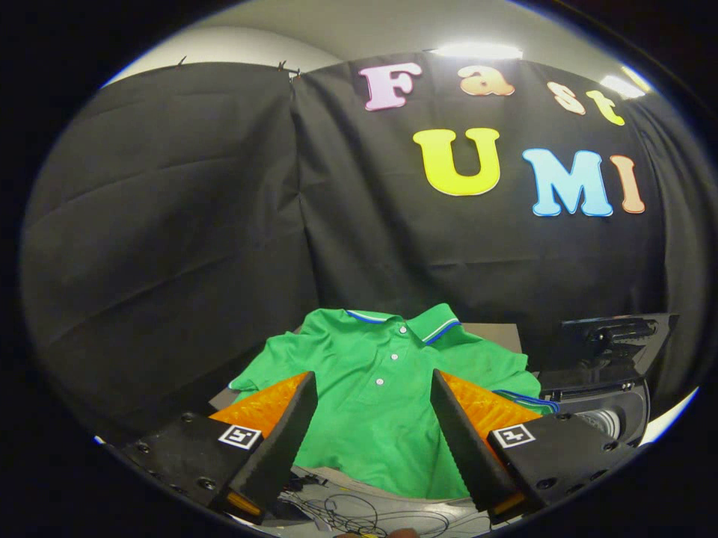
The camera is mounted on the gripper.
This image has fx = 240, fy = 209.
Q: Is pixel <185, 341> nearer the camera than the desk at <493, 332> is?
A: no
Q: How much distance separates the camera from pixel <378, 324> (centimeters)? Answer in a sentence.
A: In camera coordinates, pixel <378, 324> has a depth of 34.6 centimetres.
Q: i need the depth for the booth wall at <193, 224>
I need it in centimeters. Answer in a sentence.
A: From the viewpoint of this photo, the booth wall at <193, 224> is 60.9 centimetres away.
